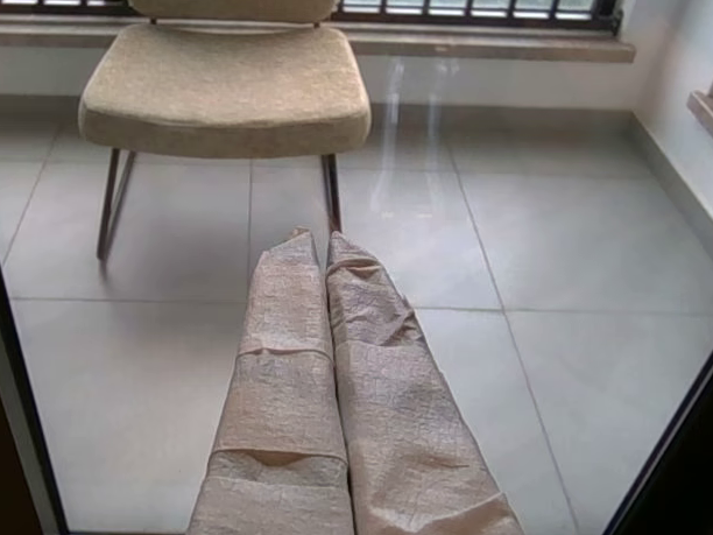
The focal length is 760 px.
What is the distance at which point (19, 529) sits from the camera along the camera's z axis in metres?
0.97

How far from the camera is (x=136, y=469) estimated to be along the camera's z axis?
1.21 m

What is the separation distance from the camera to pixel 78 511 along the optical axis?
1149 millimetres

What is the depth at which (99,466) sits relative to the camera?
3.981ft
